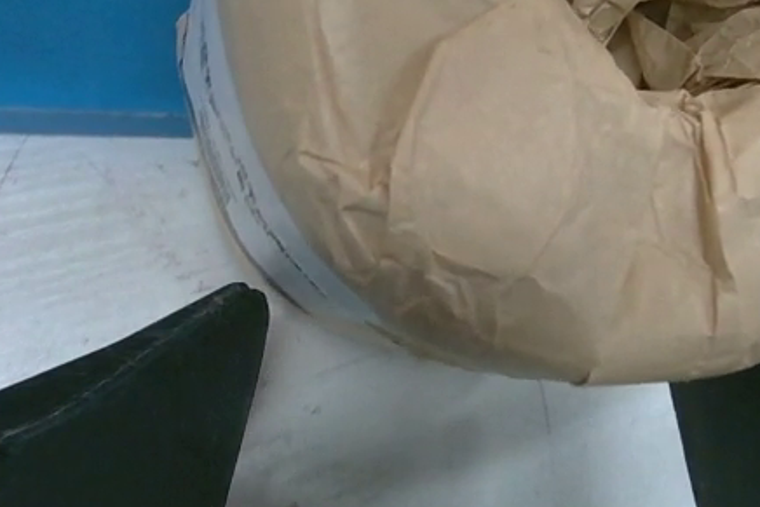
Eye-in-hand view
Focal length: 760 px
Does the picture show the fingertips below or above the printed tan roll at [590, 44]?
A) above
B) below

B)

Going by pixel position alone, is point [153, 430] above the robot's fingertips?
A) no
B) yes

A)

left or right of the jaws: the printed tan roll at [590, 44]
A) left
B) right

B)

